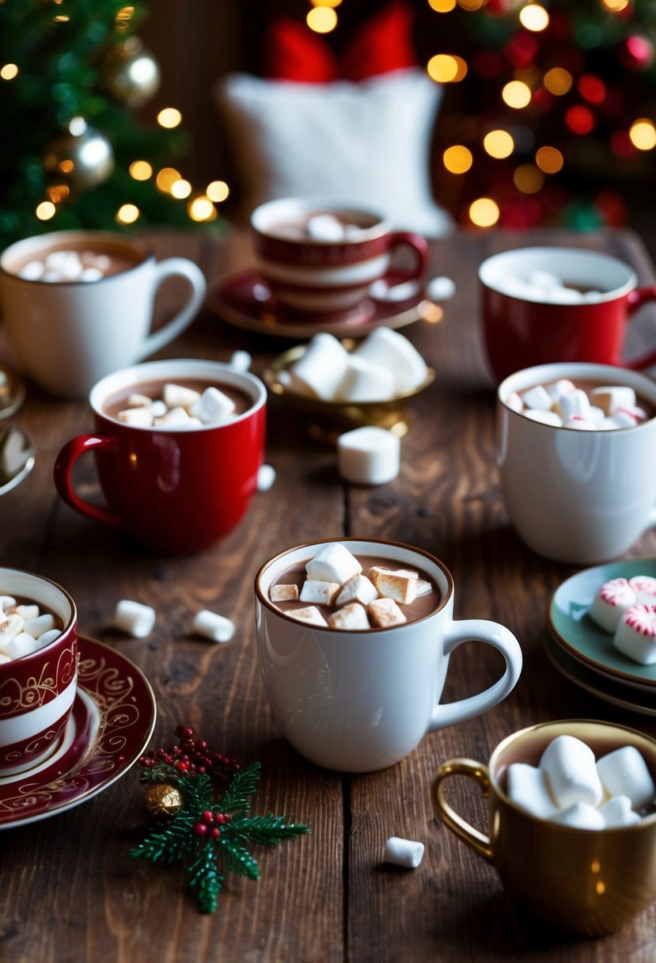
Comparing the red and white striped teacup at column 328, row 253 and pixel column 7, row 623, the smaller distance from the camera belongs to pixel column 7, row 623.
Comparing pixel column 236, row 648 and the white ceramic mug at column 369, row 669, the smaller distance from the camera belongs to the white ceramic mug at column 369, row 669.
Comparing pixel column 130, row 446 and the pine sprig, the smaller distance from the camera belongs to the pine sprig.
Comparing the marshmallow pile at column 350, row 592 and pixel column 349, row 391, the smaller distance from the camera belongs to the marshmallow pile at column 350, row 592.
